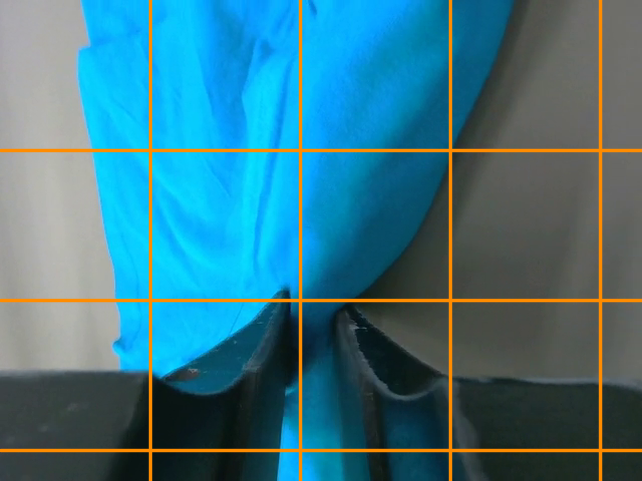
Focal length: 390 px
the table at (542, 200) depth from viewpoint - 10 cm
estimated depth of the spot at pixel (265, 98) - 14 cm
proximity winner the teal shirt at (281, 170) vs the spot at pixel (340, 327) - the spot at pixel (340, 327)
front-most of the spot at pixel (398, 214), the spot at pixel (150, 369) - the spot at pixel (398, 214)
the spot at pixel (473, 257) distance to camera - 12 cm
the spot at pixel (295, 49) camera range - 13 cm
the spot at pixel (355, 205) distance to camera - 12 cm
